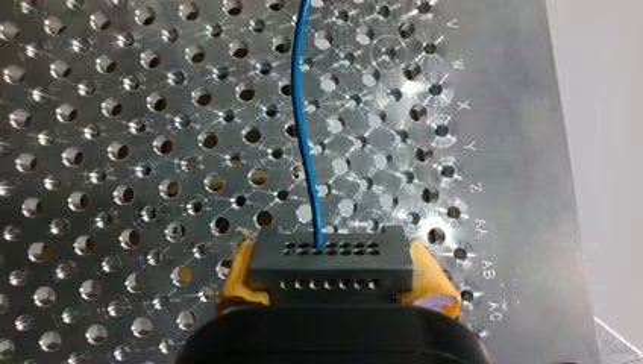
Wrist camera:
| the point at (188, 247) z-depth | 21 cm |
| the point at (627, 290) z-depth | 23 cm |
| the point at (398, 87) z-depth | 22 cm |
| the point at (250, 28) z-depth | 22 cm |
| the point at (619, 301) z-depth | 23 cm |
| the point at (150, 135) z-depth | 21 cm |
